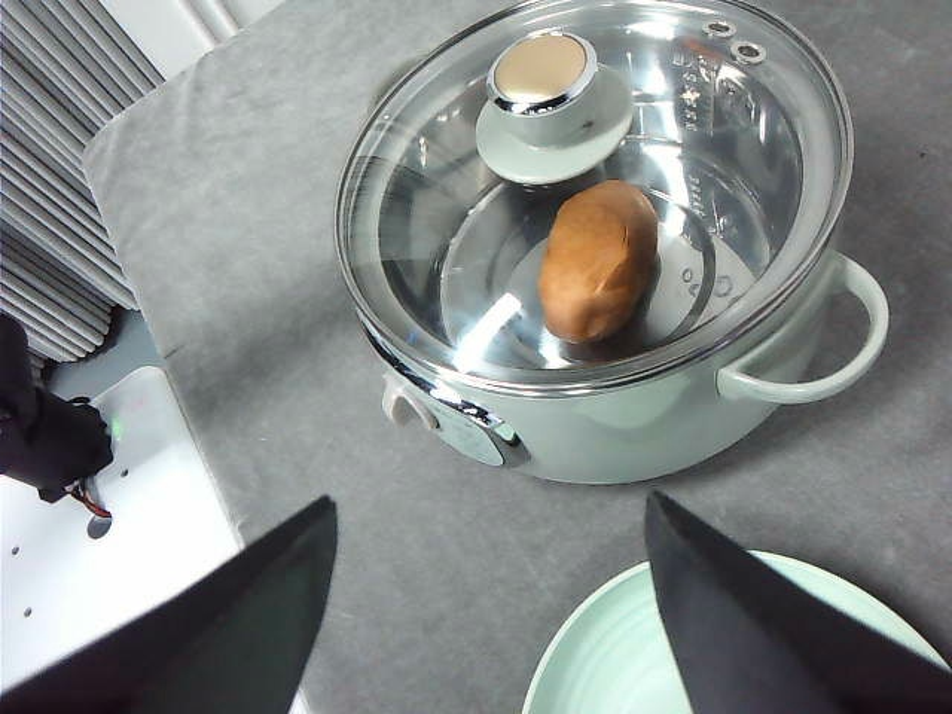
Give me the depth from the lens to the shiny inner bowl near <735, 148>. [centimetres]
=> 35.5 centimetres
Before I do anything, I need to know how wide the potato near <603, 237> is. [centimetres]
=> 5.6 centimetres
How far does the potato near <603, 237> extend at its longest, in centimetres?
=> 8.9 centimetres
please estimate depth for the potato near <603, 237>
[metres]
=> 0.338 metres
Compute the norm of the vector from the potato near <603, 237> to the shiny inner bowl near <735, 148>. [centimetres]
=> 8.9 centimetres
